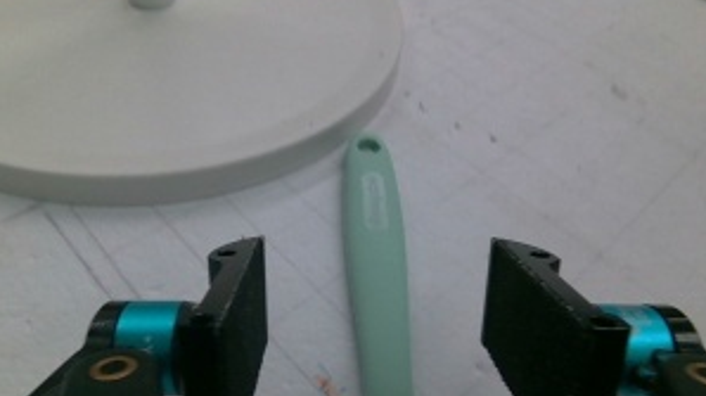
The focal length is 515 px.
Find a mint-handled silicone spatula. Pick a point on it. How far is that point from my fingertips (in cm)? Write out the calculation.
Where the fingertips would meet: pixel (374, 281), depth ≈ 11.2 cm
Mint-handled silicone spatula: pixel (377, 314), depth ≈ 13.9 cm
Forward = object depth − fingertip depth = 13.9 − 11.2 = 2.7 cm
Right of the fingertips ≈ 0.3 cm
Down from the fingertips ≈ 1.0 cm
Total distance = √(forward² + right² + down²) = √(2.7² + 0.3² + 1.0²) = 2.9 cm
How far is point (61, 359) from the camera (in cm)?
12.6
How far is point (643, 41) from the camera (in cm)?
24.7
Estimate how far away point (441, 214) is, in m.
0.166
